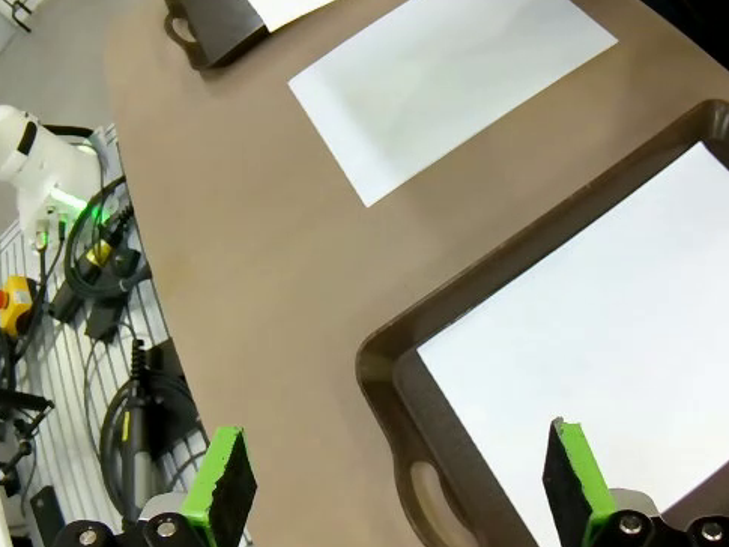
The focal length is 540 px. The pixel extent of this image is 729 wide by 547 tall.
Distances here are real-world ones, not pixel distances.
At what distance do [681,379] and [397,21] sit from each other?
0.471 metres

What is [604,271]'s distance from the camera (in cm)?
39.2

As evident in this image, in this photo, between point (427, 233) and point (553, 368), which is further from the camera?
point (427, 233)

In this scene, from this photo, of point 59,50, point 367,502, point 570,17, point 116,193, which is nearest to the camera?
point 367,502

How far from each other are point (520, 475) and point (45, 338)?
2.686 ft

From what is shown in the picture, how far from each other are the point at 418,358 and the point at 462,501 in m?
0.118

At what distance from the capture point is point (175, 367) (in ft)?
2.299

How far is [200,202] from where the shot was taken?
59.1 cm

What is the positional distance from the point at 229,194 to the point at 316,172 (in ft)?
0.351

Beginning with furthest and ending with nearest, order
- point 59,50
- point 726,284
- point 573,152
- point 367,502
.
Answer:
point 59,50 → point 573,152 → point 367,502 → point 726,284

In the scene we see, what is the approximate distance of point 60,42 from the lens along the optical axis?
118.29 inches

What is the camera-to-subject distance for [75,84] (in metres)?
2.659

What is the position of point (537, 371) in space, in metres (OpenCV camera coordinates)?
(0.129, 0.074, 0.388)

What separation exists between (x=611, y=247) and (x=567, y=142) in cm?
10.9

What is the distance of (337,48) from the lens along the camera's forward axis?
0.592m

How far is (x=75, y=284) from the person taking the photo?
2.554 feet

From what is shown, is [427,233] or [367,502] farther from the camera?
[427,233]

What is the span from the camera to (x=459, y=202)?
46.7cm

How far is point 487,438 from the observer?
38.6 cm

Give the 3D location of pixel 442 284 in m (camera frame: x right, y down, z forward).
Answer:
(0.065, 0.009, 0.448)

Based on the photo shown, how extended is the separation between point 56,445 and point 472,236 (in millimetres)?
741

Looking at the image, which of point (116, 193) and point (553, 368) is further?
point (116, 193)

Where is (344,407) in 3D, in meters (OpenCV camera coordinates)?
(-0.017, 0.112, 0.445)
